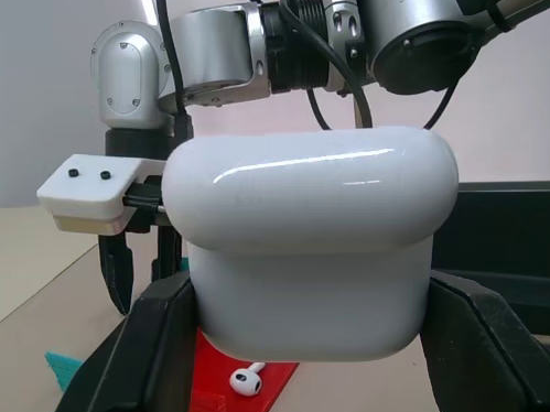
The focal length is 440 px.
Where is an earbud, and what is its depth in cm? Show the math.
Location: (246, 381)
Edges: (231, 375), (260, 380)
Size in the image = √((260 - 231)² + (380 - 375)²) = 29 px
Real size ≈ 1.7 cm
Distance = focal length · real size / size in the image = 440 · 1.7 / 29 = 25.8 cm
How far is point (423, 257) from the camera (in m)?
0.084
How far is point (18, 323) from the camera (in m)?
0.388
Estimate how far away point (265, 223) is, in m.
0.075
